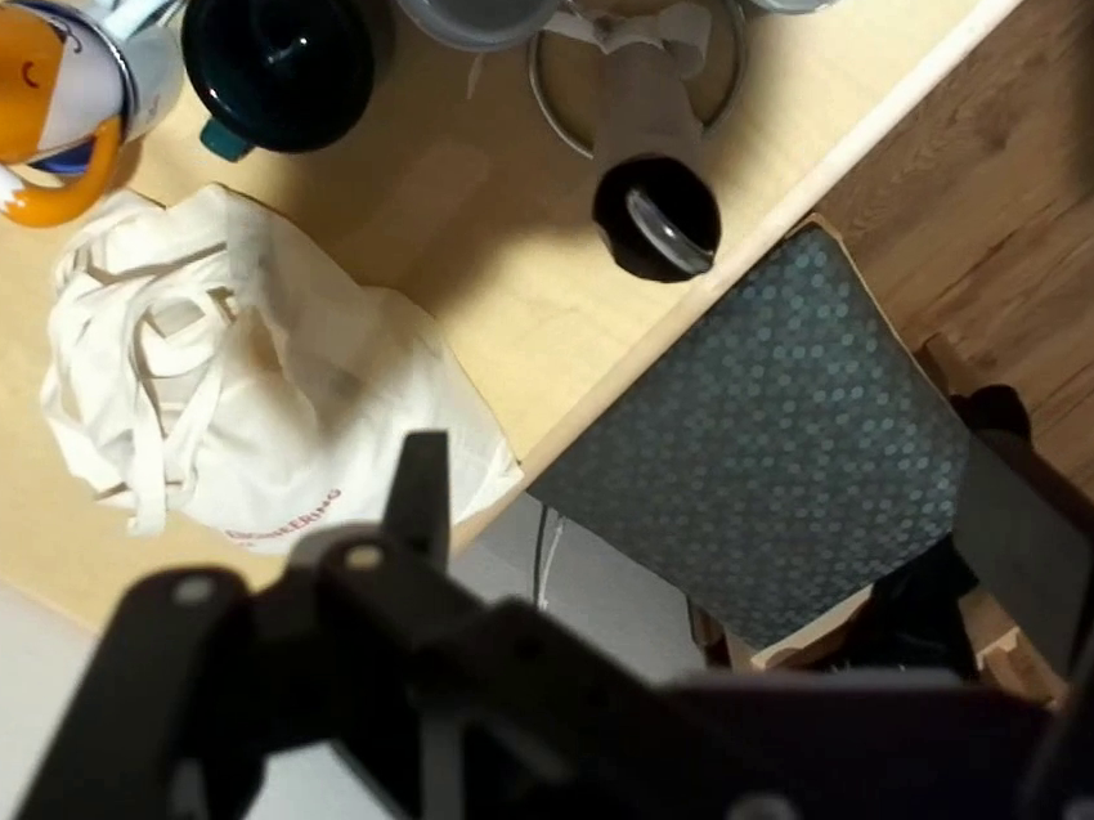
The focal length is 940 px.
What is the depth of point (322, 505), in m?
0.60
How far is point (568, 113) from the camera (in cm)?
58.2
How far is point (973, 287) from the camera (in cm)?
143.1
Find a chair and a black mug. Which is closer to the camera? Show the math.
Chair: pixel (774, 448), depth ~ 103.4 cm
Black mug: pixel (277, 53), depth ~ 53.5 cm
Comparison: 53.5 < 103.4
Answer: black mug
